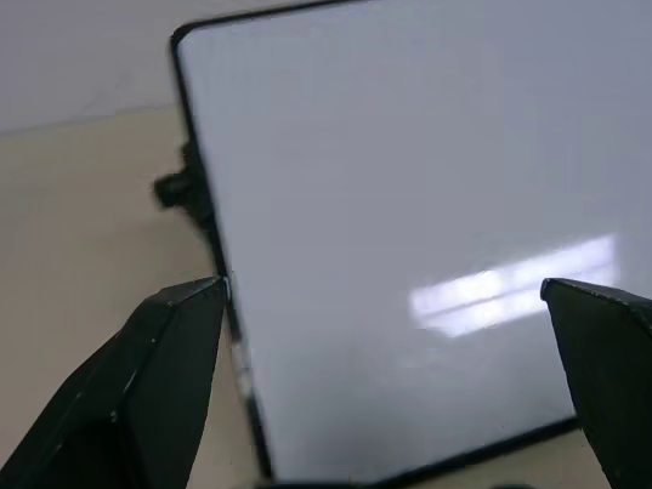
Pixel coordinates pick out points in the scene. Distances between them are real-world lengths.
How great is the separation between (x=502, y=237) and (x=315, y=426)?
0.098 m

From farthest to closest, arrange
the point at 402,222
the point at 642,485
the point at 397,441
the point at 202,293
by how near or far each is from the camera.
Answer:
the point at 402,222, the point at 397,441, the point at 202,293, the point at 642,485

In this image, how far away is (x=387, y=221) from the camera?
0.597 ft

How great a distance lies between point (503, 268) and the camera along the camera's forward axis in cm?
17.6

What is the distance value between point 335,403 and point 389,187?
83 mm

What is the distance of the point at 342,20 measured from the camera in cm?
21.6

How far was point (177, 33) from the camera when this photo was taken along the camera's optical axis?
0.213 m

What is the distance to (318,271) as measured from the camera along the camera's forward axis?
6.85 inches

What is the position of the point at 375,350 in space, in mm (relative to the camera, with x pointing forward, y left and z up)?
(164, -17, -36)

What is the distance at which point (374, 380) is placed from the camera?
161 mm

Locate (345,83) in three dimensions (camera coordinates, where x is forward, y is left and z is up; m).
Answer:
(0.204, -0.008, 0.068)

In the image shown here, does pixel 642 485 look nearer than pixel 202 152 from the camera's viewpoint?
Yes

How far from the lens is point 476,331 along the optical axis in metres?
0.167

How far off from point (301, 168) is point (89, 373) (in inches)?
5.24

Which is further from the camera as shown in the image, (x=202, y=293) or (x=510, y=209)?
(x=510, y=209)

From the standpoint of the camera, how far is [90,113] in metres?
0.354

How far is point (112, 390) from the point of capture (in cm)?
6.3

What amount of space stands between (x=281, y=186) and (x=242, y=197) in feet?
0.050

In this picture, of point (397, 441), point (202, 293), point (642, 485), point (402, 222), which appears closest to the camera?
point (642, 485)

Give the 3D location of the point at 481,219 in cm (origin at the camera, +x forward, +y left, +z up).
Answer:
(18.4, -6.0, 1.0)

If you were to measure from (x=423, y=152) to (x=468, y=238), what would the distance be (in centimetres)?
4.0

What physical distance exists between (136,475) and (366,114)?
0.538 feet

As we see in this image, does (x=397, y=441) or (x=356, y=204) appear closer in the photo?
(x=397, y=441)
